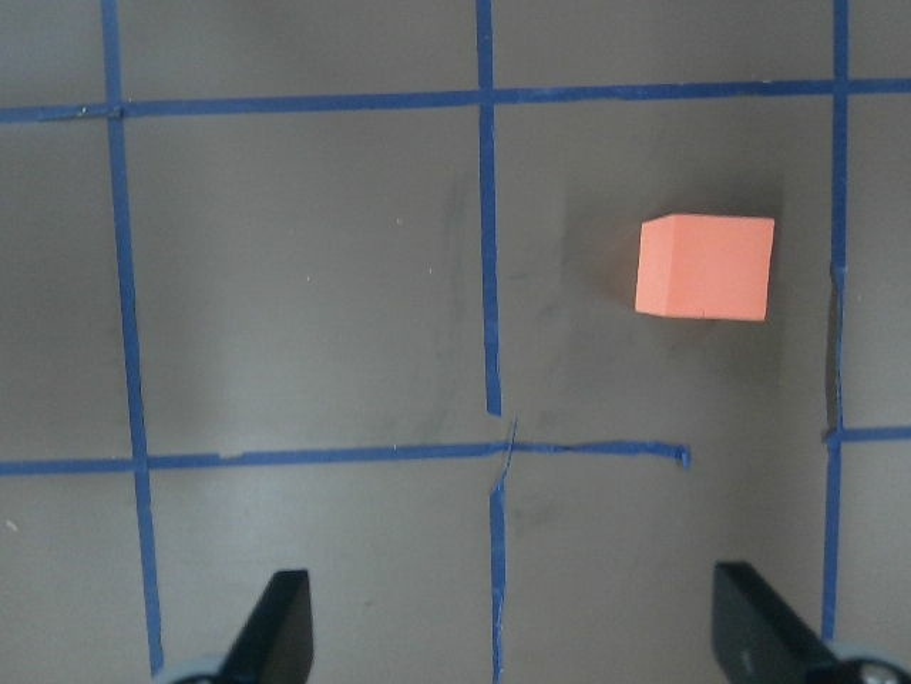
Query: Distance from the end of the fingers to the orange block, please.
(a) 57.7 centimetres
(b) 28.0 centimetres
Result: (b) 28.0 centimetres
